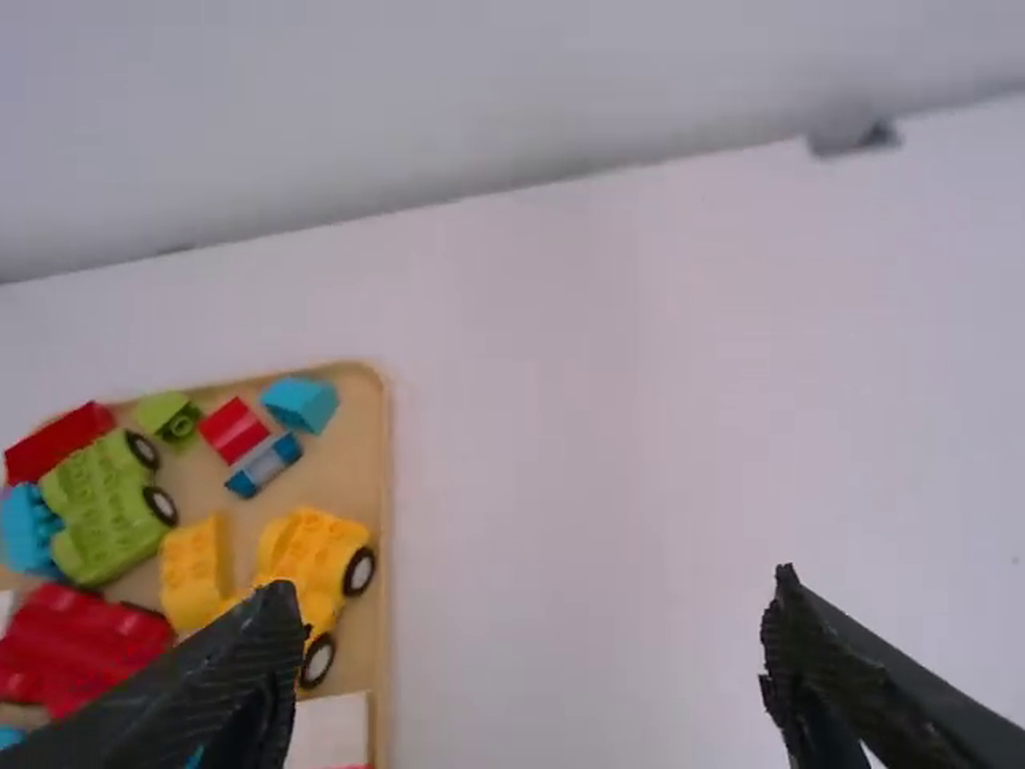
(1) width of the red block at pixel (233, 428)?
Solution: 3.1 cm wide.
(2) width of the teal block at pixel (305, 404)?
Solution: 4.6 cm wide.
(3) Length of the straight line joining the red block at pixel (233, 428) and the teal block at pixel (305, 404)?
Solution: Approximately 4.7 cm.
(4) Work out how far the red block at pixel (233, 428) is from the camera's viewpoint.
Solution: It's about 38.9 cm away.
(5) What's the range from the camera to the teal block at pixel (305, 404)?
Solution: About 39.1 cm from the camera.
